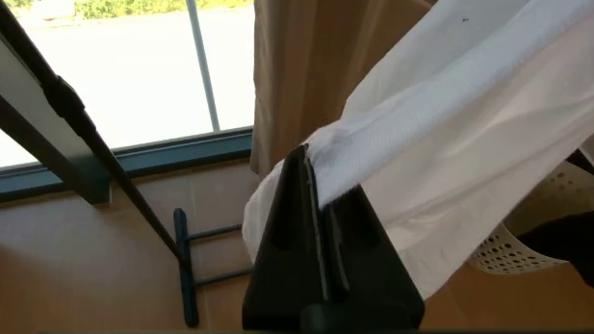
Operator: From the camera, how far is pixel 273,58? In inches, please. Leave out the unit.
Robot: 25.8
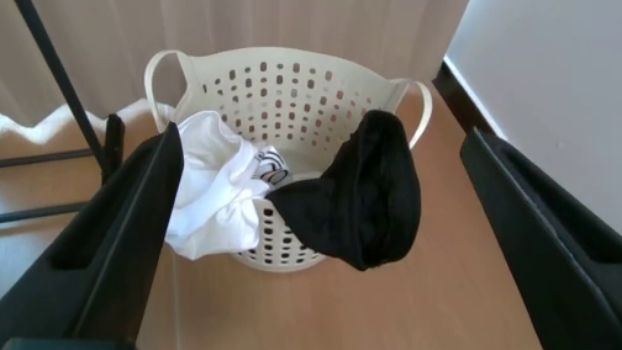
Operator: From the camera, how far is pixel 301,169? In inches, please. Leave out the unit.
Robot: 38.9
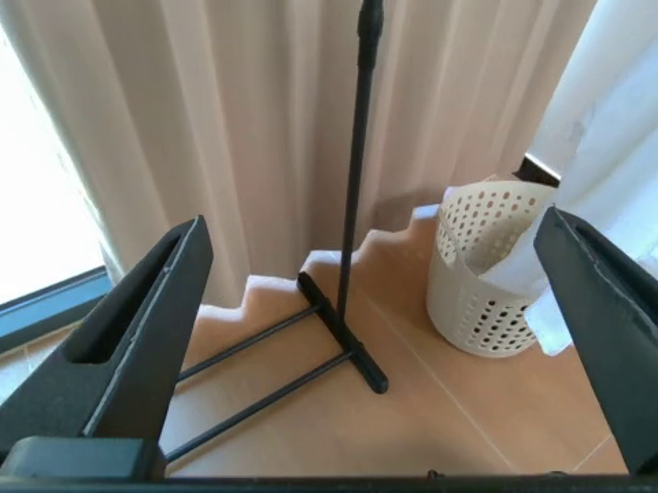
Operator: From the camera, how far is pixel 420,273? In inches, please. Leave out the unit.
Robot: 53.1
